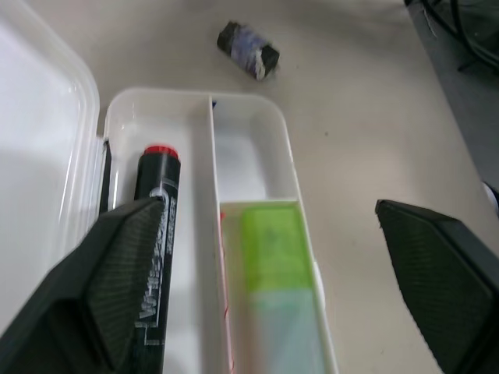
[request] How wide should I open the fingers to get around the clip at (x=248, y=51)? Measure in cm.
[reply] It measures about 2.2 cm.
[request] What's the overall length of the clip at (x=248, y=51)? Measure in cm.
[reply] I'd put the clip at (x=248, y=51) at 4.2 cm.
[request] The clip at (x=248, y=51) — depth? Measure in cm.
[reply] 18.7 cm.
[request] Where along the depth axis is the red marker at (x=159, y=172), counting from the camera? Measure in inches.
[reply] It's 5.3 in away.
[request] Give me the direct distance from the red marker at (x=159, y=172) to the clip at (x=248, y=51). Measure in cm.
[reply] The distance is about 10.0 cm.
